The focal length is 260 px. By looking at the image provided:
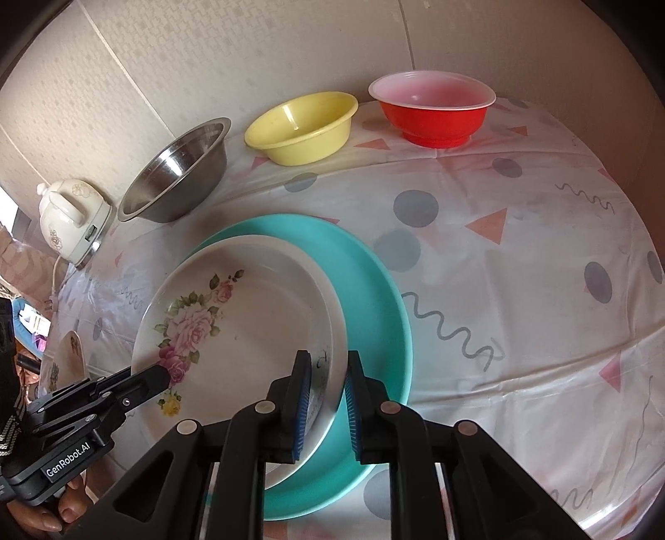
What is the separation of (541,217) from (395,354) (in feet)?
0.482

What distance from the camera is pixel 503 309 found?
0.117 meters

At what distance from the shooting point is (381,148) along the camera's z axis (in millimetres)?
207

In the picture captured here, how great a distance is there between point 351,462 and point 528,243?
165mm

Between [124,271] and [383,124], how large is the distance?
1.148ft

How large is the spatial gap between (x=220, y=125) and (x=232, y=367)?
0.897ft

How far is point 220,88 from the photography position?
261mm

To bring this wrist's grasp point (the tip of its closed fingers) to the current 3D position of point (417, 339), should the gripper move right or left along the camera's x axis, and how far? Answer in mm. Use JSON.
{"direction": "right", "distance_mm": 46}

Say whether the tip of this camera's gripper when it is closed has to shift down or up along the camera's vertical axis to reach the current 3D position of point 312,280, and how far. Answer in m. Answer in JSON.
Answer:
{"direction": "up", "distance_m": 0.042}

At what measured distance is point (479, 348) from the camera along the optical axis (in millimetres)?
113

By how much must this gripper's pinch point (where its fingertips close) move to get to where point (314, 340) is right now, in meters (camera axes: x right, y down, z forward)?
(-0.008, -0.010, 0.005)

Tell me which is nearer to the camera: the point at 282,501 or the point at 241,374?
the point at 282,501

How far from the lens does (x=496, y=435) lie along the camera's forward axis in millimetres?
91

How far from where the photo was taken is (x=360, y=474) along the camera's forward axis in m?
0.094

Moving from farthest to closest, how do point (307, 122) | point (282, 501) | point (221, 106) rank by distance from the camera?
point (221, 106), point (307, 122), point (282, 501)

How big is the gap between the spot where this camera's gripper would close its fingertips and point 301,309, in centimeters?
3.4

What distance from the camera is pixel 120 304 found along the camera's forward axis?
0.721 feet

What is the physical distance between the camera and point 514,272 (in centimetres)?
12.3

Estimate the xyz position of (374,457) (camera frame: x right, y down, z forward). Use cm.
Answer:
(1.4, 5.1, 6.5)

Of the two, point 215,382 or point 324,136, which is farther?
point 324,136

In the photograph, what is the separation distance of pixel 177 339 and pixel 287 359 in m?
0.090

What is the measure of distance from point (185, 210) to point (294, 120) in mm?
159

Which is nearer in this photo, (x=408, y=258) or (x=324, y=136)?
(x=408, y=258)

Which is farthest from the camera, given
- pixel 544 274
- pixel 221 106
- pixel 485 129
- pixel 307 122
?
pixel 221 106

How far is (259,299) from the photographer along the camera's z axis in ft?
0.515

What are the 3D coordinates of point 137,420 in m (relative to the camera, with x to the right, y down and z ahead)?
(-0.156, 0.107, 0.147)

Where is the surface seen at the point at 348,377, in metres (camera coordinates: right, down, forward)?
(0.009, 0.036, 0.100)
